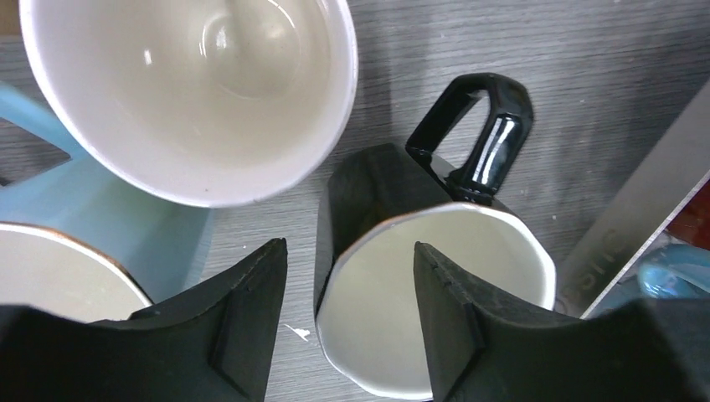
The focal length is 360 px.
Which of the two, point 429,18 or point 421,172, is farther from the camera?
point 429,18

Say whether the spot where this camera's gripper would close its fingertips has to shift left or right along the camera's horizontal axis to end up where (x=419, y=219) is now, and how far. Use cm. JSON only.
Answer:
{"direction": "right", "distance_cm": 2.3}

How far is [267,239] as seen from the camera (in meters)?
0.231

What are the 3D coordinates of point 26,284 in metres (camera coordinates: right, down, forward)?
(-0.128, 0.032, 0.139)

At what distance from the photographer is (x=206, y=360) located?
70 millimetres

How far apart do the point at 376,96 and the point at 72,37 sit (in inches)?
5.47

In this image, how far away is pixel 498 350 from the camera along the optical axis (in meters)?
0.061

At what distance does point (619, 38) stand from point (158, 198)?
0.825 feet

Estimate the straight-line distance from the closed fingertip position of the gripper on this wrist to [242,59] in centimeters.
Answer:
10.7

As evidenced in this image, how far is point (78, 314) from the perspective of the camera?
0.491ft

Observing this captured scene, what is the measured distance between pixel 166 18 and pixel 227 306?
121 millimetres

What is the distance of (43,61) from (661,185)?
0.773 ft

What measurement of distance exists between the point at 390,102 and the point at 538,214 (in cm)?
13.1

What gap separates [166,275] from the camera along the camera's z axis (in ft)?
0.410

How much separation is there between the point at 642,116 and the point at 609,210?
0.269 ft

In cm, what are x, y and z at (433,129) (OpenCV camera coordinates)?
(3.4, -3.2, 15.5)

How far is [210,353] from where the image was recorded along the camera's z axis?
71mm

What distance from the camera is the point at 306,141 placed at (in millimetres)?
115

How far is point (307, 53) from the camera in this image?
0.586 feet

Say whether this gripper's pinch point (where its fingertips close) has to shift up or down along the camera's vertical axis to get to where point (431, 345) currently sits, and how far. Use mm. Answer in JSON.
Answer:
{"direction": "down", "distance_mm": 27}

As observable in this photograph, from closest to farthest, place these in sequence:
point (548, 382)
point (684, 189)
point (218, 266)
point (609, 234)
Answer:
point (548, 382) < point (684, 189) < point (609, 234) < point (218, 266)

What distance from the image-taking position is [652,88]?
21.6cm

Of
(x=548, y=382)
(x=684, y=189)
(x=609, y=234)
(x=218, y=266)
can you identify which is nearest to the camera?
(x=548, y=382)

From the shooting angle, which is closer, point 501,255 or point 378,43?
point 501,255

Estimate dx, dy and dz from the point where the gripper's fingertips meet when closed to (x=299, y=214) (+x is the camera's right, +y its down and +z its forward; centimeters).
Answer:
(-3.2, -1.1, 7.7)

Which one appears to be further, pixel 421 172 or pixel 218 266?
pixel 218 266

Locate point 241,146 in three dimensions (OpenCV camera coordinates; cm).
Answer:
(-4.3, -2.1, 13.6)
